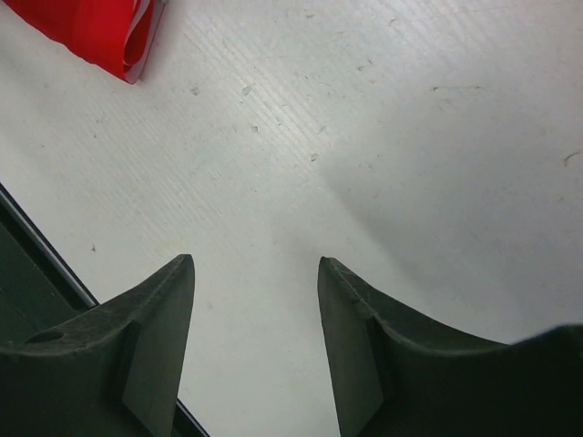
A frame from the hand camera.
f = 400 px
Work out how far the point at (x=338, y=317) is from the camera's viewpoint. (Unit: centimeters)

11.0 cm

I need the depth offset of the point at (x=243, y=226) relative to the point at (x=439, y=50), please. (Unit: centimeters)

6.4 cm

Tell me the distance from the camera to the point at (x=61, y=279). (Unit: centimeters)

33.1 cm

